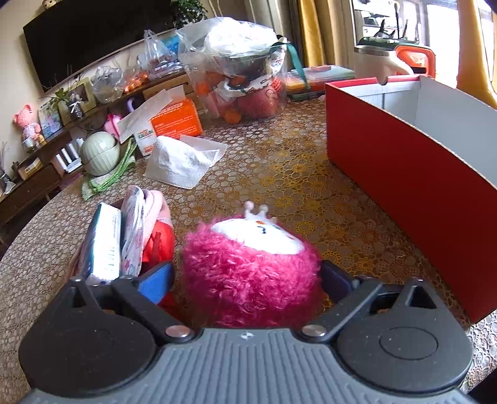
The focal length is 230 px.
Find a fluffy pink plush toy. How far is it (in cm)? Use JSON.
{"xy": [248, 264], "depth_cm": 12.5}
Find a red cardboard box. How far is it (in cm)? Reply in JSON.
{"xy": [404, 174], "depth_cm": 16.6}
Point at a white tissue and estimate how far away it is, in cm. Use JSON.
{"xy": [183, 162], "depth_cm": 35.2}
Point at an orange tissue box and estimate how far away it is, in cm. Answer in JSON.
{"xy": [175, 120], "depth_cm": 40.2}
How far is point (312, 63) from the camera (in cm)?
137.4
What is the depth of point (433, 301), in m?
0.06
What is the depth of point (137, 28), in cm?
117.3
